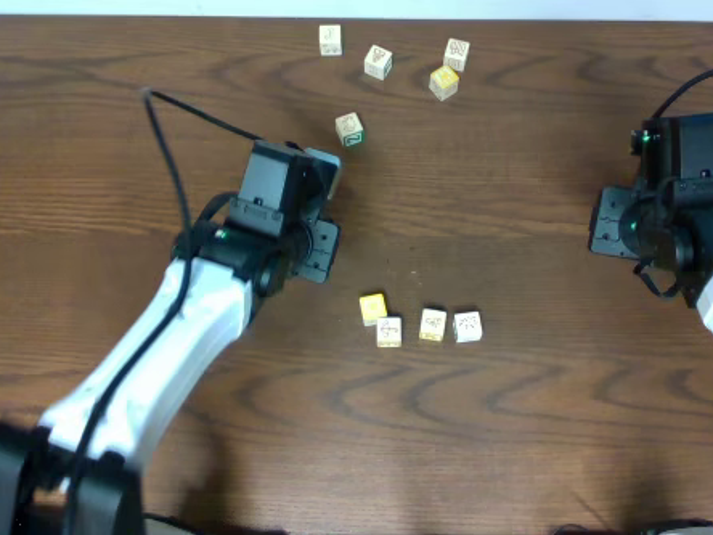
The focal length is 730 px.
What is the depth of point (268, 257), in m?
0.596
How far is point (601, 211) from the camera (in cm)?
69.9
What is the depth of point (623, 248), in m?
0.704
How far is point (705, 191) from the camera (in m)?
0.573
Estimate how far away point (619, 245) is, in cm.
70.4
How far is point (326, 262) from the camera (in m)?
0.759
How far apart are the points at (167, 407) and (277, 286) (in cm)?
16.3
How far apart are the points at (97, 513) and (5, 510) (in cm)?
5.9
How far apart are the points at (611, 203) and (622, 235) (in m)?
0.032
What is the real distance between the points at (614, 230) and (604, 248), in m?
0.019
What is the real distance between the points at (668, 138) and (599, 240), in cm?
14.0
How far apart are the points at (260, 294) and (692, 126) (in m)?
0.365
